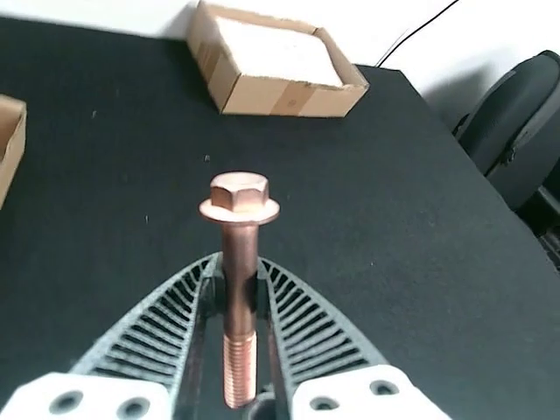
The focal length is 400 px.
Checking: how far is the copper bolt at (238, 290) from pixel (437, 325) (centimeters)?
32.1 centimeters

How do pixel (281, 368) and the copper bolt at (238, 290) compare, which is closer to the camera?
Pixel (281, 368)

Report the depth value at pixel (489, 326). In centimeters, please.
40.5 centimeters

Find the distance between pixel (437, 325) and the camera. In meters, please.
0.372 meters

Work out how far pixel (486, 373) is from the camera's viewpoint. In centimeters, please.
36.7 centimeters

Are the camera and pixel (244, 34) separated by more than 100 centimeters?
No

